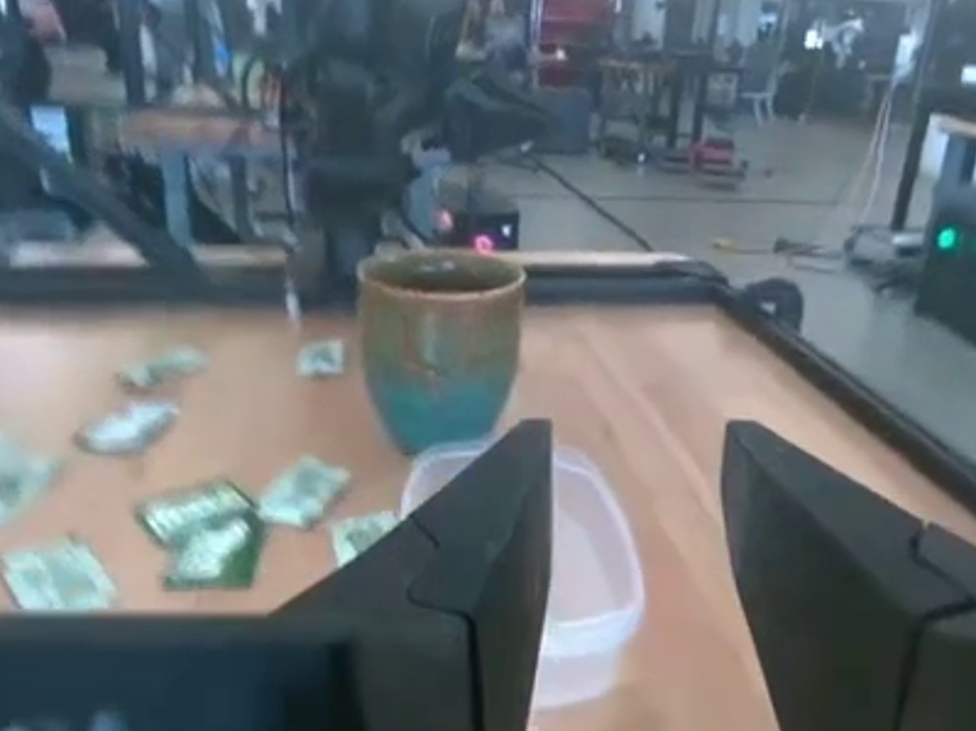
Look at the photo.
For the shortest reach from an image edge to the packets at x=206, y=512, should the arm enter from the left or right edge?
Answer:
Left
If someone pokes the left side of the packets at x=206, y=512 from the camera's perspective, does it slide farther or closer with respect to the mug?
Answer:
Closer
